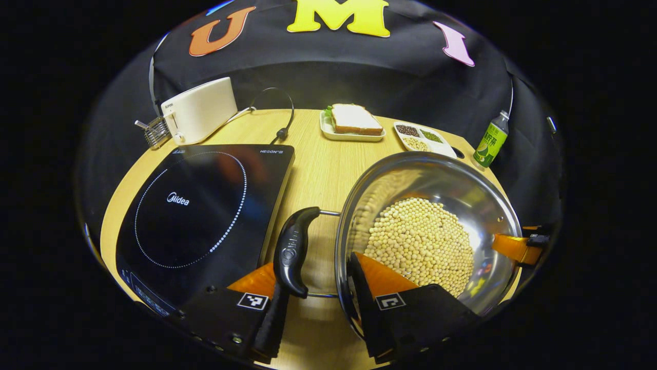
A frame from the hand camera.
The segment joining the wooden table seen at (318, 164) and the black induction cooktop seen at (195, 205) has a length of 196 millimeters.
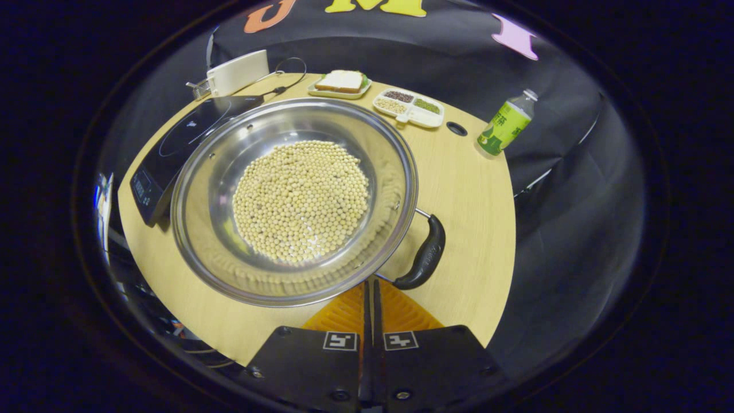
The segment joining pixel (422, 231) and the light wooden worktop seen at (459, 183) has a length of 126 millimeters.
